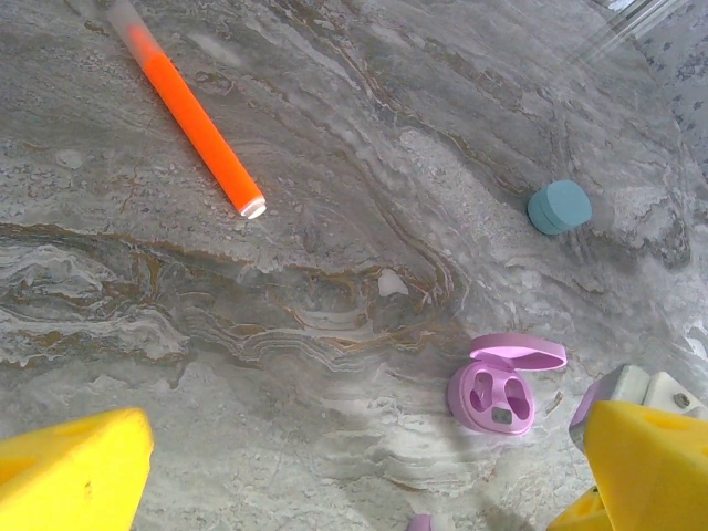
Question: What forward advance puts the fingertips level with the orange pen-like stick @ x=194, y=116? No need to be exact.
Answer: 7 inches

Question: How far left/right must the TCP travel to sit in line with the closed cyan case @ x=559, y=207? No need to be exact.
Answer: Right 6 inches

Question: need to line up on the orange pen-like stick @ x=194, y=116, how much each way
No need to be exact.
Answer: Left 4 inches, then up 2 inches

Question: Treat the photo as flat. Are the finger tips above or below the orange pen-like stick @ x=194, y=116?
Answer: Below

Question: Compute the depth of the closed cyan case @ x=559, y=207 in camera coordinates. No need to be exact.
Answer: 14 inches

